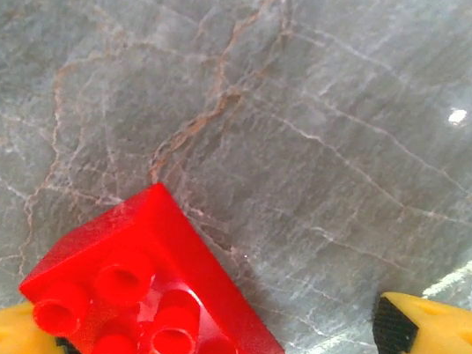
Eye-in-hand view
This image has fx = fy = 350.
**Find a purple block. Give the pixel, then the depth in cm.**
purple block not visible

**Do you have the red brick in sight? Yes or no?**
yes

